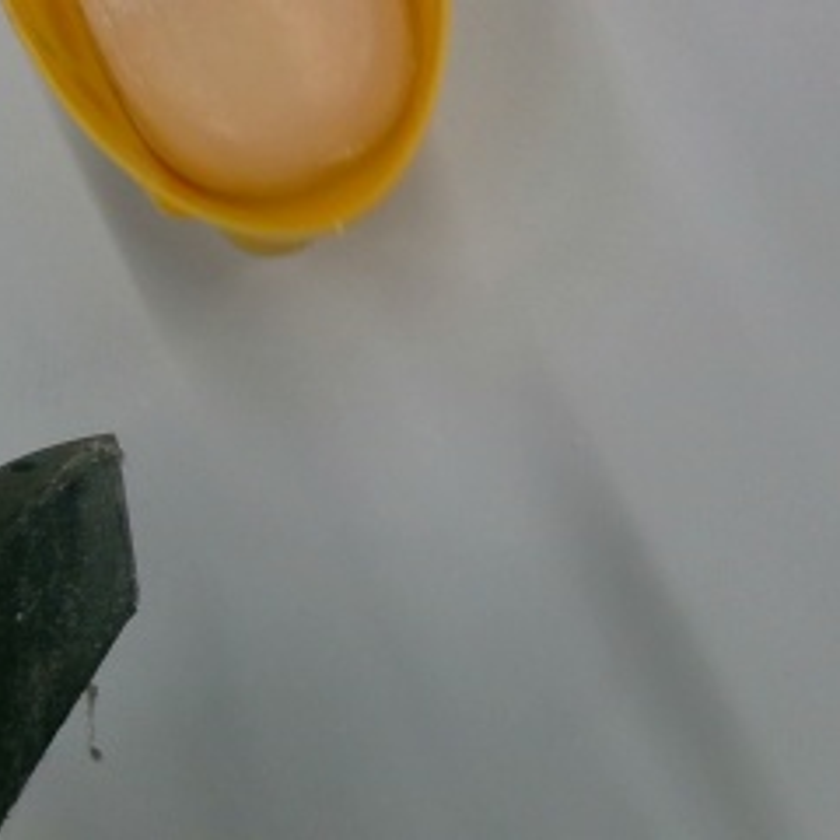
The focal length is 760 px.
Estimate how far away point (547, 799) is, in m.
0.160
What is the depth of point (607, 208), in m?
0.174
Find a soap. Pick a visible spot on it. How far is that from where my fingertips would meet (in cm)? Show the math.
Where the fingertips would meet: at (503, 463), depth ~ 11.2 cm
Soap: at (260, 82), depth ~ 13.0 cm
Ahead = object depth - fingertip depth = 13.0 - 11.2 = 1.8 cm
Right of the fingertips ~ -4.0 cm
Down from the fingertips ~ -6.5 cm
Straight-line distance = sqrt(ahead**2 + right**2 + down**2) = sqrt(1.8**2 + (-4.0)**2 + (-6.5)**2) = 7.8 cm
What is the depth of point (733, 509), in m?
0.165
